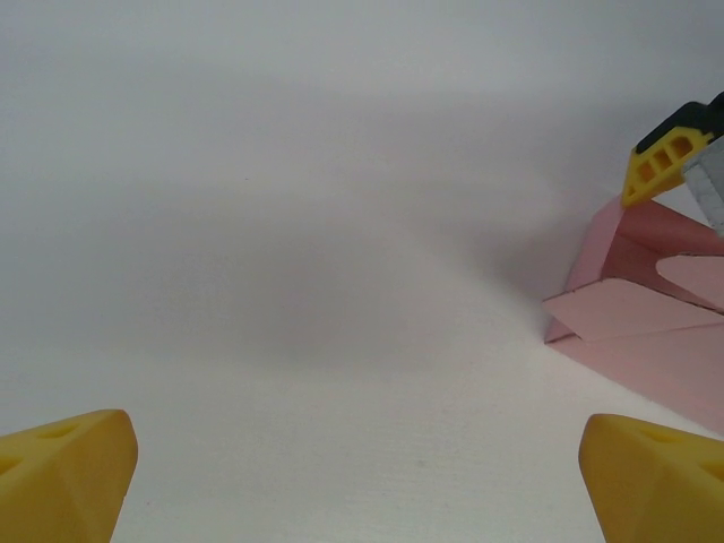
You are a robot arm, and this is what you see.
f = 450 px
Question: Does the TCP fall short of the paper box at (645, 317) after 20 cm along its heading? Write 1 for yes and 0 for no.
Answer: 0

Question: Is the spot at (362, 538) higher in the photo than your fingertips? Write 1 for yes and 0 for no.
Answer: 0

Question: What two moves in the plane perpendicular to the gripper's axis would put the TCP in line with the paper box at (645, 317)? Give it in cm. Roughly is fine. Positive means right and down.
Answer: (14, 4)

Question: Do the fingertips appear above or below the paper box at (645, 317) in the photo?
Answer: below

